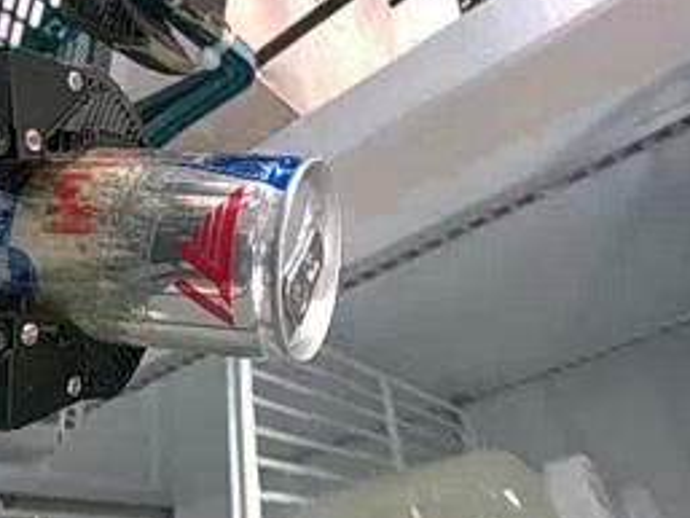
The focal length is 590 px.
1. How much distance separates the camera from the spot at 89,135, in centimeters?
15.0 cm
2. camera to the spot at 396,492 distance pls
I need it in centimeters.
28.6 cm
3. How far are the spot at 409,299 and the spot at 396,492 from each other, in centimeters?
13.2 cm
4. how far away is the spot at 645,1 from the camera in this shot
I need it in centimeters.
22.6 cm
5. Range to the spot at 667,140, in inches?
11.2 in
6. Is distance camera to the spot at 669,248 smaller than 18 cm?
no
